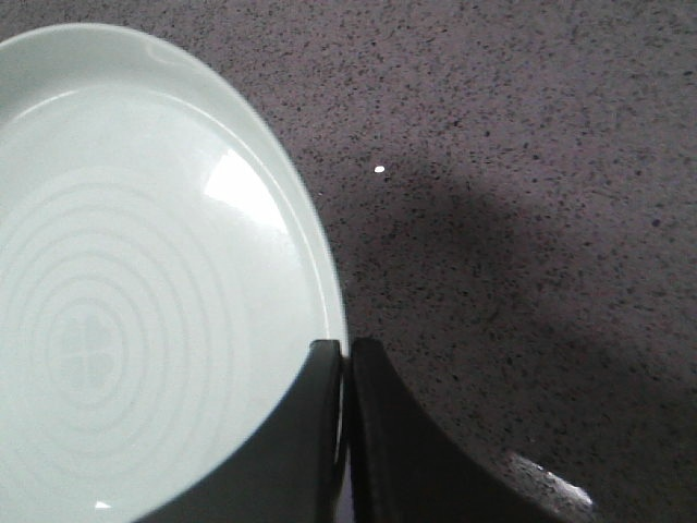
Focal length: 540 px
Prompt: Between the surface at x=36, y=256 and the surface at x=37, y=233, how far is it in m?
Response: 0.007 metres

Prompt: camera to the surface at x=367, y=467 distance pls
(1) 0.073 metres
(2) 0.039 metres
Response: 1

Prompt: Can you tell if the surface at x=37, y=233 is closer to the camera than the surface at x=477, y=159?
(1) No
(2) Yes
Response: 2

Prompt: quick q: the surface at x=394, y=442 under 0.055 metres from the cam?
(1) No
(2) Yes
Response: 1

